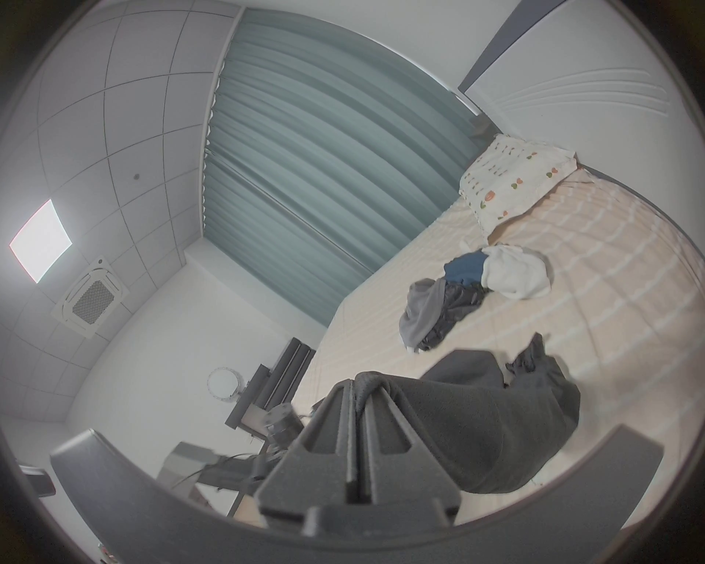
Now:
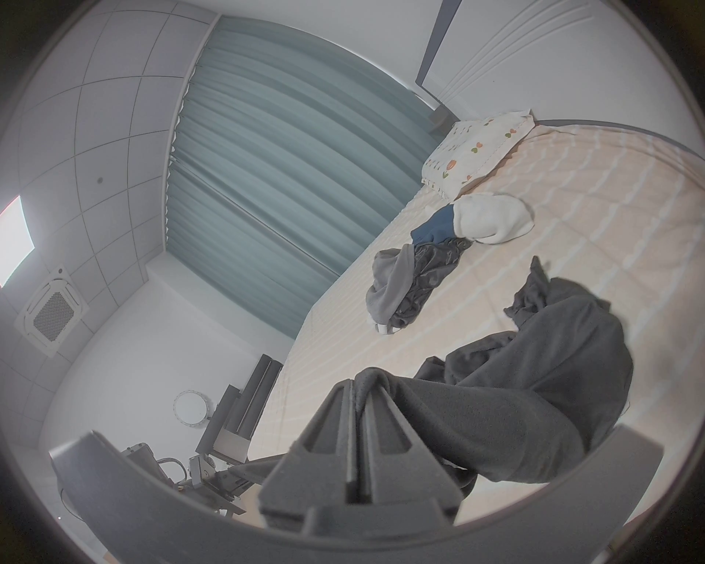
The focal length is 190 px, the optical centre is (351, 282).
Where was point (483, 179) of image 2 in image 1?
[518, 218]
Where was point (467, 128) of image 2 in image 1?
[510, 149]
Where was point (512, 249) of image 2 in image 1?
[526, 309]
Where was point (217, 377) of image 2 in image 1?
[249, 356]
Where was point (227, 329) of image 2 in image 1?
[261, 312]
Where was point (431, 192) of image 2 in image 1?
[468, 210]
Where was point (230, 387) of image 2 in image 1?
[261, 366]
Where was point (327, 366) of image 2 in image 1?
[358, 366]
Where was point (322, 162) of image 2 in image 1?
[359, 162]
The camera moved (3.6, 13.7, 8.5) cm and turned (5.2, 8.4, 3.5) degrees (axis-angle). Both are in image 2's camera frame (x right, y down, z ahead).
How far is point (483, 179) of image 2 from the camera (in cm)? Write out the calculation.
In image 1: (518, 218)
Lens distortion: too large to triangulate
Depth by eye ≈ 50.2 cm
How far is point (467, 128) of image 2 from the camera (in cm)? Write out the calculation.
In image 1: (510, 149)
Lens distortion: too large to triangulate
Depth by eye ≈ 62.8 cm
